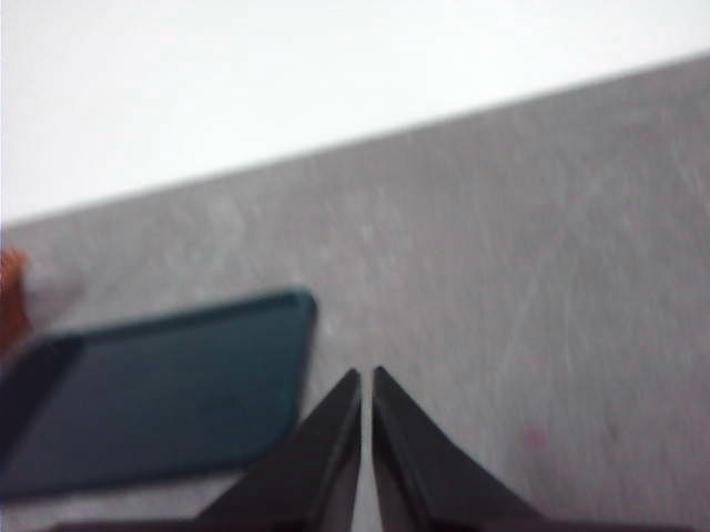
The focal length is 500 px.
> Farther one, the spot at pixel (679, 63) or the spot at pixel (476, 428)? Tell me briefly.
The spot at pixel (679, 63) is deeper.
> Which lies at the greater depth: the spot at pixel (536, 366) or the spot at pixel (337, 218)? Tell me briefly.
the spot at pixel (337, 218)
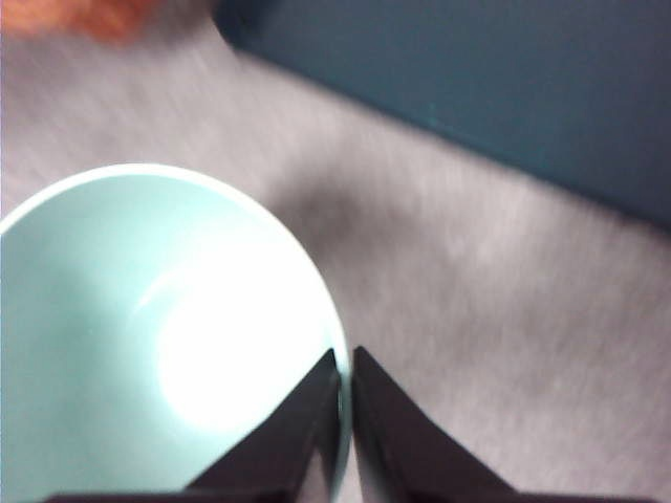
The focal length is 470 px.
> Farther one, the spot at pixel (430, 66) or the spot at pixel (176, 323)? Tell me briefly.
The spot at pixel (430, 66) is deeper.
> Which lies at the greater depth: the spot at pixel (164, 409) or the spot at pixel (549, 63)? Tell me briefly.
the spot at pixel (549, 63)
